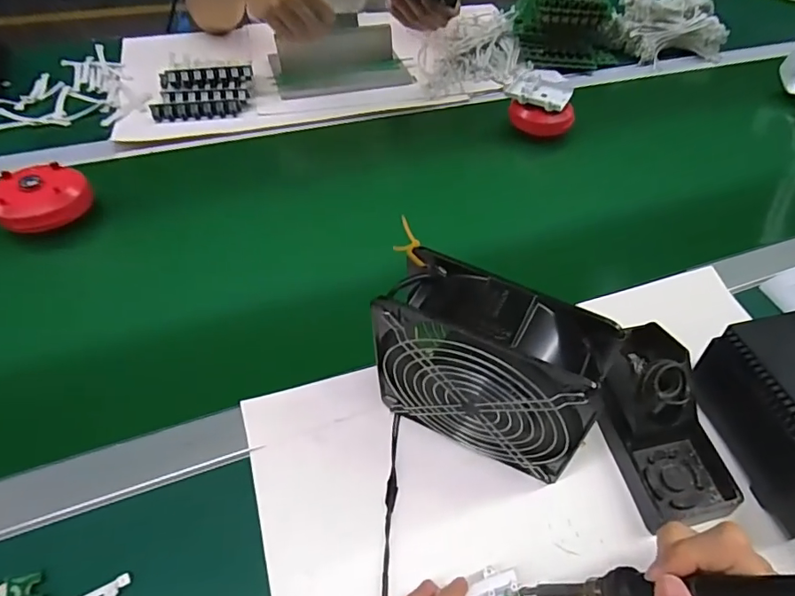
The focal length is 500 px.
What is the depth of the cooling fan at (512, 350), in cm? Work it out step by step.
Endpoints: (372, 320), (598, 409)
Actual size ~ 17.3 cm
Apparent size = sqrt((598 - 372)**2 + (409 - 320)**2) = 243 px
Depth = focal length * actual size / apparent size = 500 * 17.3 / 243 = 35.6 cm
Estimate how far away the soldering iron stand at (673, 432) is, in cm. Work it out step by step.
Endpoints: (623, 329), (697, 523)
Actual size ~ 16.2 cm
Apparent size = sqrt((697 - 623)**2 + (523 - 329)**2) = 208 px
Depth = focal length * actual size / apparent size = 500 * 16.2 / 208 = 38.9 cm
